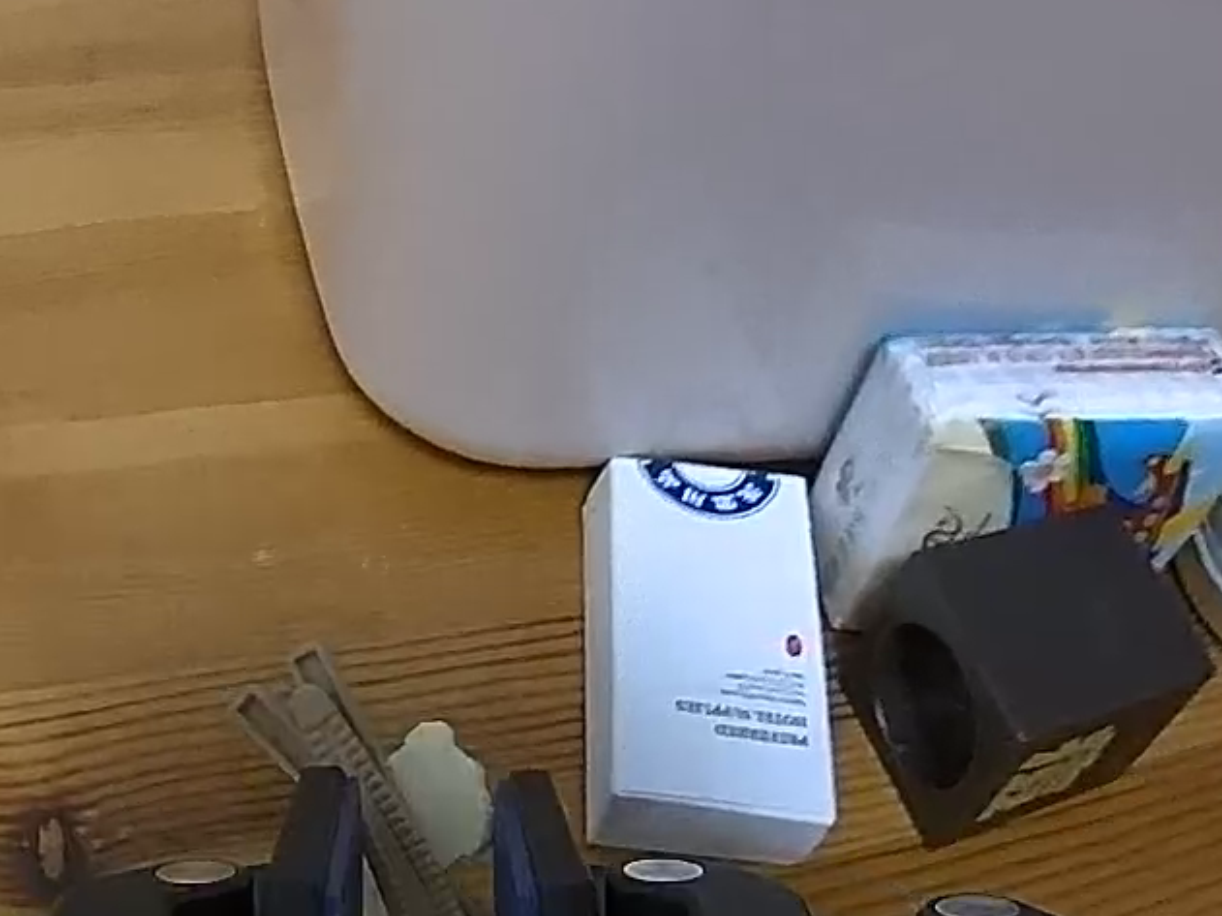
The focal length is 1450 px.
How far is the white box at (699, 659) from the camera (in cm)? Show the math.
Physical size ≈ 3.4 cm
Opposite edges: (586, 660), (824, 658)
Size in pixels = √((824 - 586)² + (660 - 658)²) = 238 px
Depth = focal length · physical size / size in pixels = 1450 · 3.4 / 238 = 20.7 cm
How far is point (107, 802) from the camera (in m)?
0.189
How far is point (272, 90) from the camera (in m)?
0.273
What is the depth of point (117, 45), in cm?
30.6
